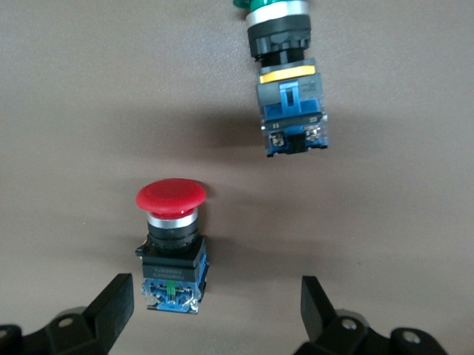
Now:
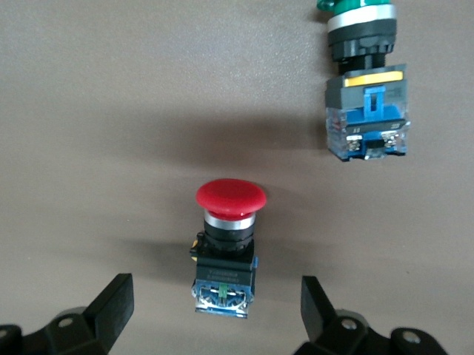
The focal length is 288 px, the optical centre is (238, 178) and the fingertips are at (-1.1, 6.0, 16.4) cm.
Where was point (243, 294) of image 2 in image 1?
[190, 291]
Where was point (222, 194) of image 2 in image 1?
[159, 194]
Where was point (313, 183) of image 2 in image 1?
[255, 179]
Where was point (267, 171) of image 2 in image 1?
[212, 169]
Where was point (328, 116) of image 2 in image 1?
[260, 112]
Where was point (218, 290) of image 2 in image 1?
[166, 287]
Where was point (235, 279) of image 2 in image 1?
[180, 277]
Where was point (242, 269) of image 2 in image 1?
[185, 266]
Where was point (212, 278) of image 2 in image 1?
[158, 276]
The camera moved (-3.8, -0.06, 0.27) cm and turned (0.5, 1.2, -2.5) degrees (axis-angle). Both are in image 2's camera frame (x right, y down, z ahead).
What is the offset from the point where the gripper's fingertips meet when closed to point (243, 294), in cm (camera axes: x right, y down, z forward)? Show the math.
Same point in image 1: (190, 291)
Lens distortion: small
Without the rotation = (190, 291) rotated by (-0.5, -1.2, 2.5) degrees = (179, 292)
Shift in x = 179 - 243 = -64 px
Pixels from centre = 179 - 238 = -59 px
Depth = (focal length × move right - pixels from centre × move ahead) / shift = (288 × (-3.8) - (-59) × 0.27) / (-64) = (-1094.4 - (-15.93)) / (-64) = -1078.47 / (-64) = 16.9 cm
Right of the camera = (x - centre x) × depth / focal length = (243 - 238) × 16.9 / 288 = 0.3 cm
Down from the camera = (y - centre y) × depth / focal length = (294 - 178) × 16.9 / 288 = 6.8 cm
From the fingertips = (right, down, depth) - fingertips = (0.3, 6.8, 16.9) - (-1.1, 6.0, 16.4) = (1.4, 0.8, 0.5) cm
Is that point where the fingertips would close? yes
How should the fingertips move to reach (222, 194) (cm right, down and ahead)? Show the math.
Same point in image 1: (159, 194)
Lens distortion: small
Without the rotation = (159, 194) rotated by (-0.5, -1.2, 2.5) degrees = (152, 193)
Shift in x = 152 - 222 = -70 px
Pixels from centre = 152 - 238 = -86 px
Depth = (focal length × move right - pixels from centre × move ahead) / shift = (288 × (-3.8) - (-86) × 0.27) / (-70) = (-1094.4 - (-23.22)) / (-70) = -1071.18 / (-70) = 15.3 cm
Right of the camera = (x - centre x) × depth / focal length = (222 - 238) × 15.3 / 288 = -0.9 cm
Down from the camera = (y - centre y) × depth / focal length = (194 - 178) × 15.3 / 288 = 0.9 cm
From the fingertips = (right, down, depth) - fingertips = (-0.9, 0.9, 15.3) - (-1.1, 6.0, 16.4) = (0.2, -5.1, -1.1) cm
Is that point where the fingertips would close? no
